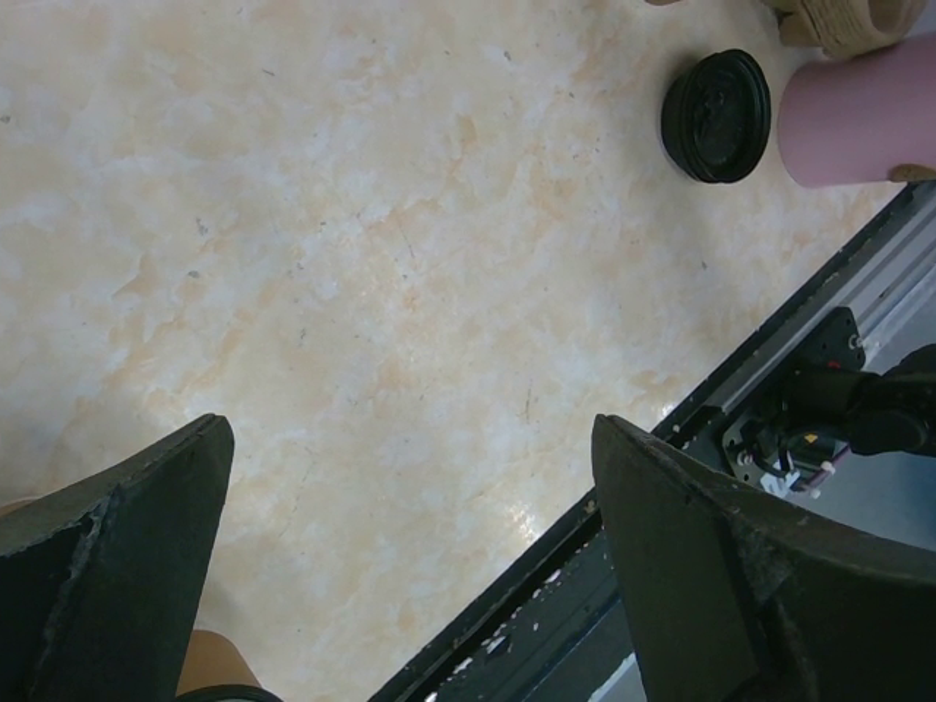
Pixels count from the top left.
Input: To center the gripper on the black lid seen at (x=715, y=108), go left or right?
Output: Right.
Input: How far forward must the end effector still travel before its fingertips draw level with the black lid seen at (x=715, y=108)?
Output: 35.4 cm.
